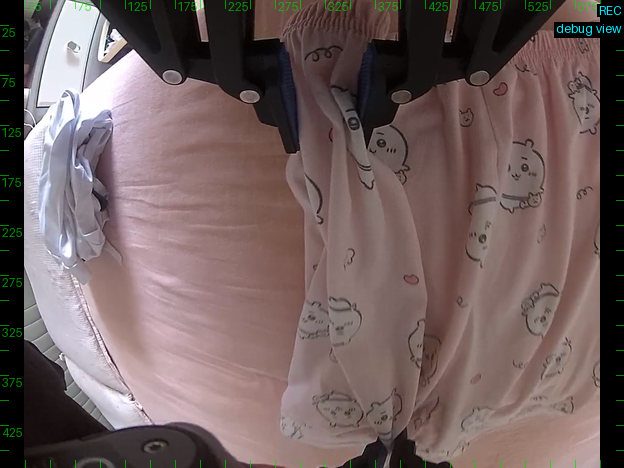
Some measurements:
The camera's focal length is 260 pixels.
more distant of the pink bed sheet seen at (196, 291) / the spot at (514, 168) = pink bed sheet seen at (196, 291)
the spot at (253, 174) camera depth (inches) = 5.9
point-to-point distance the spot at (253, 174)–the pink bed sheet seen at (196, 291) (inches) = 4.3
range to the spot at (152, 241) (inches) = 7.8
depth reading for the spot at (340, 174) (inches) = 3.8
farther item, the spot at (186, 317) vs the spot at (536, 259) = spot at (186, 317)
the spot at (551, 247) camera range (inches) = 4.0
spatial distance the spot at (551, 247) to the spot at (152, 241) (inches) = 11.5
